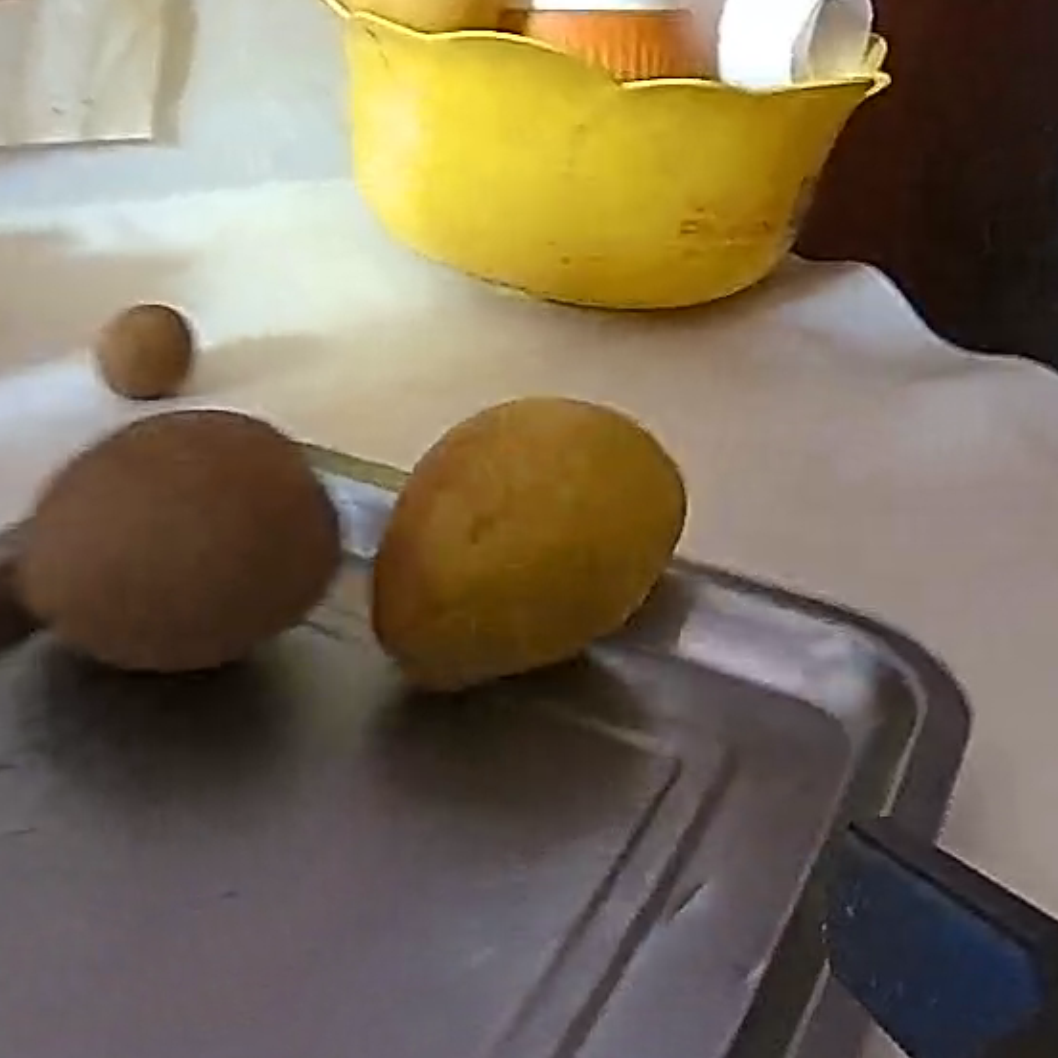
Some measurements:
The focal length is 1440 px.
Would moving the yellow oval fruit at (524, 562) rightward in the camera view bring it horizontally closer to the brown round fruit at (183, 537)?
No.

If I flick the metal tray at (748, 698) sideways toward whichever left-or-right border of the image is farthest, does it go right or left?
Left.

Knock the yellow oval fruit at (524, 562) into the brown round fruit at (183, 537): which way does the brown round fruit at (183, 537) go on camera, right or left?
Left.

